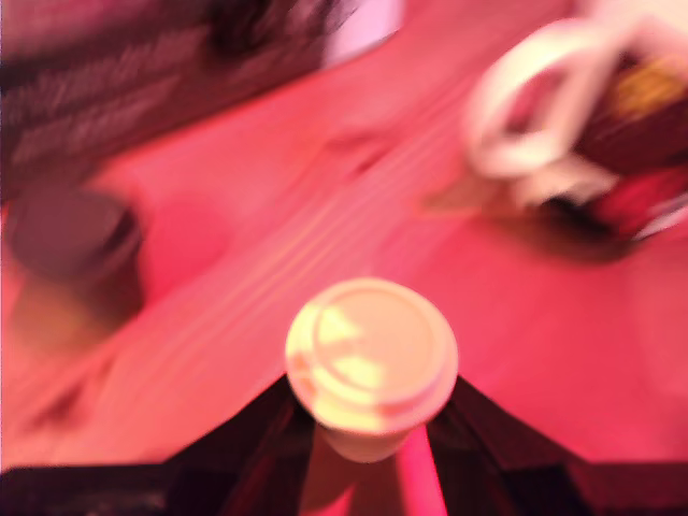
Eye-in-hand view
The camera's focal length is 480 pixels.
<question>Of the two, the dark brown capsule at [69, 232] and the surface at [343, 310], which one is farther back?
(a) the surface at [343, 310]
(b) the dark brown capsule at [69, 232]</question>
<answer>(b)</answer>
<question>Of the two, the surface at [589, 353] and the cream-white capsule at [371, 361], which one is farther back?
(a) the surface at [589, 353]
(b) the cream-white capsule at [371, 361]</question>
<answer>(a)</answer>
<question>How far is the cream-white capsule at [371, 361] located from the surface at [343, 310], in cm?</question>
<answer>1.3 cm</answer>
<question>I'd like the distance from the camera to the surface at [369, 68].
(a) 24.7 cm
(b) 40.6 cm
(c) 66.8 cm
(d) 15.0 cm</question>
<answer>(a)</answer>
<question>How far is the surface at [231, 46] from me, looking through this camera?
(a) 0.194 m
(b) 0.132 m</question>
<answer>(a)</answer>
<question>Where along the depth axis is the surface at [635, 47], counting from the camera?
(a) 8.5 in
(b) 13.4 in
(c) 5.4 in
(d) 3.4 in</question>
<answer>(c)</answer>
